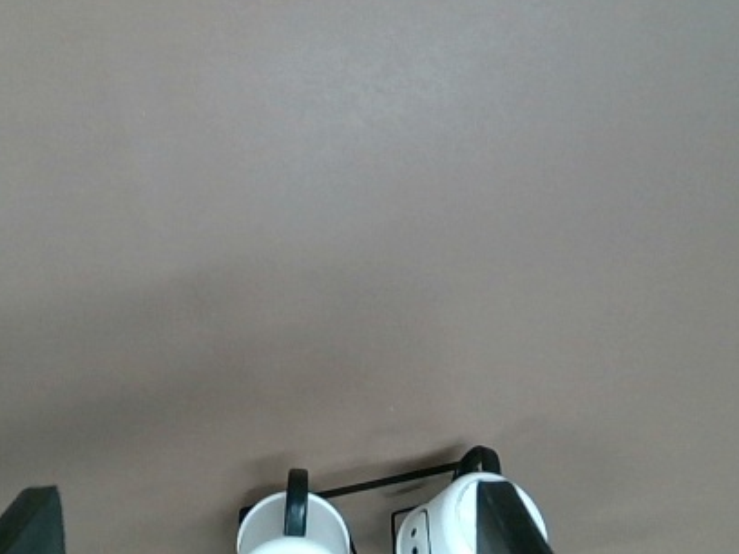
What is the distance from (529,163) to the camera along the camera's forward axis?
633 mm

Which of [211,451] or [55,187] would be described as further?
[211,451]

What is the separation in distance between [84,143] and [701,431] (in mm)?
630

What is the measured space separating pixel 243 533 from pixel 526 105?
43.3 centimetres

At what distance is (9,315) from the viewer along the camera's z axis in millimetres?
605

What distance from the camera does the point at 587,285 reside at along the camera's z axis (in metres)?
0.658

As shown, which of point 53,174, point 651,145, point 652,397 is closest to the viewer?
point 53,174

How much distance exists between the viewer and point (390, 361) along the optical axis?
0.651m

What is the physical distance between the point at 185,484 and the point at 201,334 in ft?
0.474

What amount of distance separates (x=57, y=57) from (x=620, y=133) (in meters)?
0.499

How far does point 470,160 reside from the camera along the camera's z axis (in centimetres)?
62.7

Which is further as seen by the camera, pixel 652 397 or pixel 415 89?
pixel 652 397

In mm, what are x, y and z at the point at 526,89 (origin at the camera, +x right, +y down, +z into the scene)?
(137, -166, 621)

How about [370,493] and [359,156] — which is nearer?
[359,156]

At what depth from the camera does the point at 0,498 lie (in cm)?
63.3

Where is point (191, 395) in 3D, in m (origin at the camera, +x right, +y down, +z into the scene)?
(-0.163, 0.108, 0.636)

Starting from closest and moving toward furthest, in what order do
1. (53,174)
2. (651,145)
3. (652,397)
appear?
(53,174), (651,145), (652,397)

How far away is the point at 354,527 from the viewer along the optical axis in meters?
0.676

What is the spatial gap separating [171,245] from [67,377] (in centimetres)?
15.4

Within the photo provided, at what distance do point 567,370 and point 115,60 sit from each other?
1.619 ft

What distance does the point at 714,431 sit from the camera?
69.8 cm

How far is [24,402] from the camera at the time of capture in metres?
0.620

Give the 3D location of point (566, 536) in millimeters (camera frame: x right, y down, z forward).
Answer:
(188, 249, 701)
